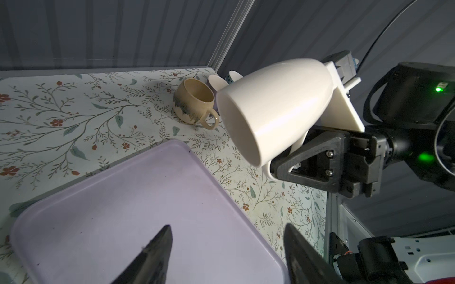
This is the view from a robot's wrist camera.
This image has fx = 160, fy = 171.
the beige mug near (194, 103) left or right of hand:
left
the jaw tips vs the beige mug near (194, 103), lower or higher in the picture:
lower
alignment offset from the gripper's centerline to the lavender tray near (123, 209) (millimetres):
left: 163 and down: 114
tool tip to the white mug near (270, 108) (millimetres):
91
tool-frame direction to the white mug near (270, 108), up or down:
up
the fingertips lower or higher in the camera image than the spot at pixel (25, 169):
lower
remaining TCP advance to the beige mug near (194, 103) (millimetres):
314
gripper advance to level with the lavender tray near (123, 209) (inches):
4.8
